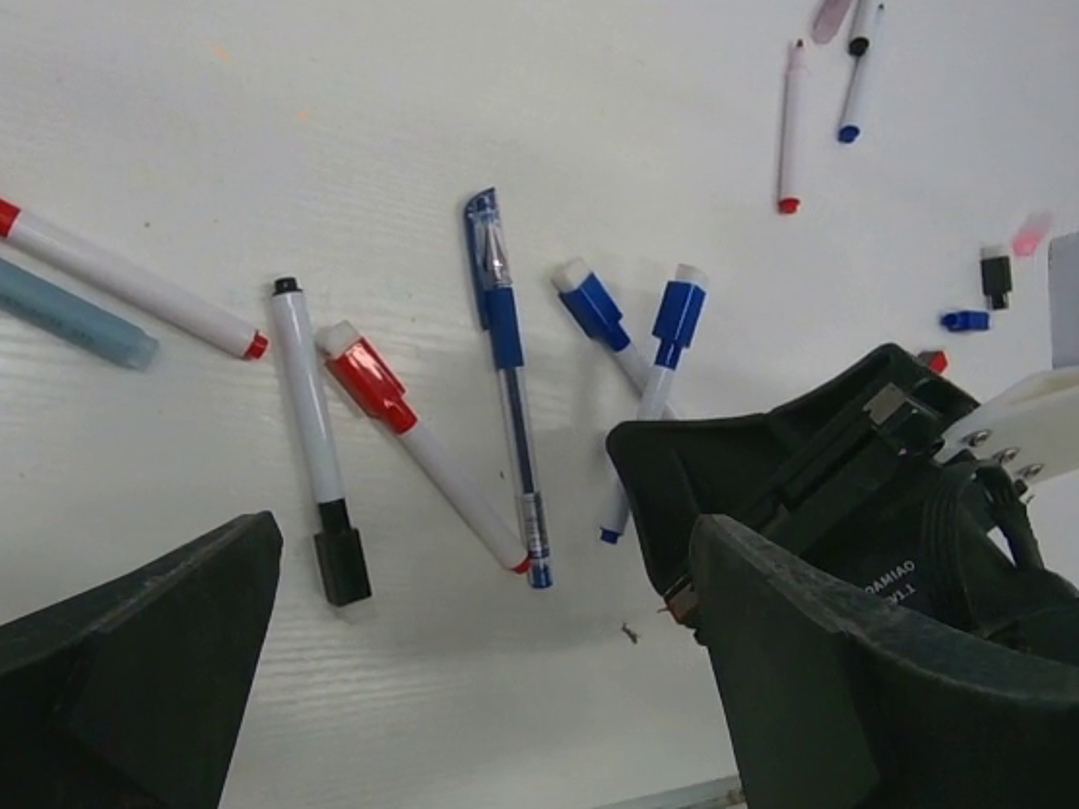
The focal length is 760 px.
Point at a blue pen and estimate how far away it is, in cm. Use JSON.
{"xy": [484, 237], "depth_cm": 27.4}
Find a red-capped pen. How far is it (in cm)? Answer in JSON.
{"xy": [356, 363], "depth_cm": 24.2}
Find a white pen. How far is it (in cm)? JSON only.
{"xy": [338, 544], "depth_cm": 23.9}
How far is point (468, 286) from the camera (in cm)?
27.6
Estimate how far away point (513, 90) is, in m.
0.287
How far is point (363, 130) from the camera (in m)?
0.255
